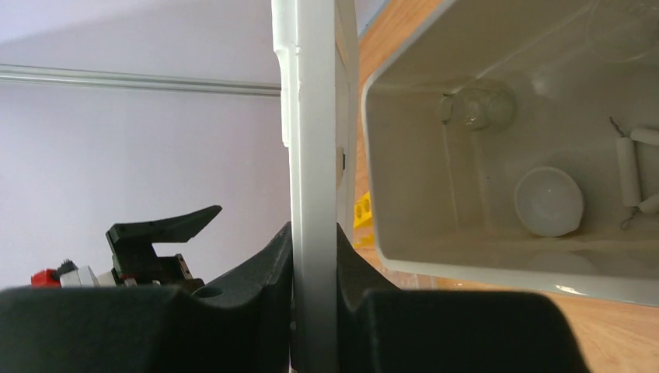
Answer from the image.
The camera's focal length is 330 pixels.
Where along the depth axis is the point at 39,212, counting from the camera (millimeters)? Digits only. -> 782
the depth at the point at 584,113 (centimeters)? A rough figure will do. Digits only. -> 30
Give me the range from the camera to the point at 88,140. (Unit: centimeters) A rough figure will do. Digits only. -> 83
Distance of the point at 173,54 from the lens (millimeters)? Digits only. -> 792
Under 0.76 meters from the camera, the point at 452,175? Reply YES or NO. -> YES.
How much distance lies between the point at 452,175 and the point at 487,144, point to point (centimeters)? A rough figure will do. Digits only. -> 5
